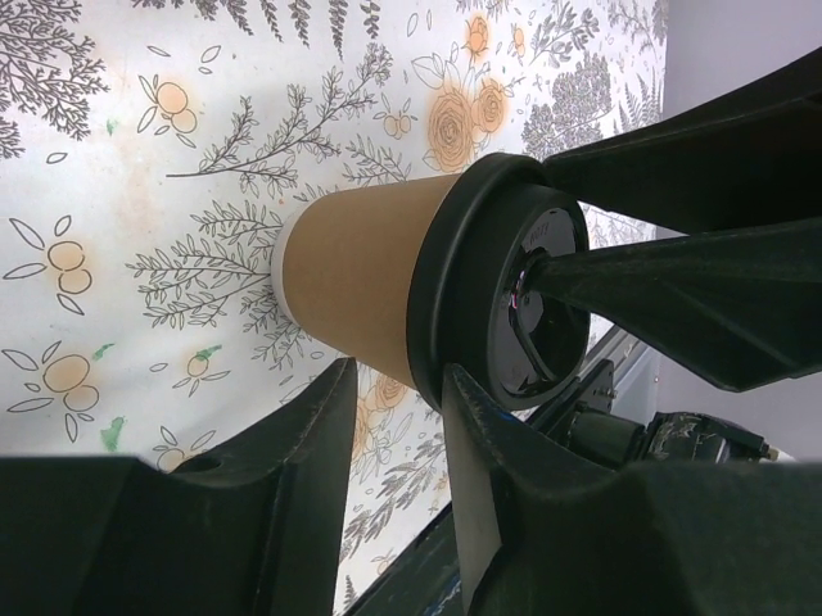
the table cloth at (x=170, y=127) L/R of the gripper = left
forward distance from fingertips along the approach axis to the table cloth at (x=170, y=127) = 7.1 cm
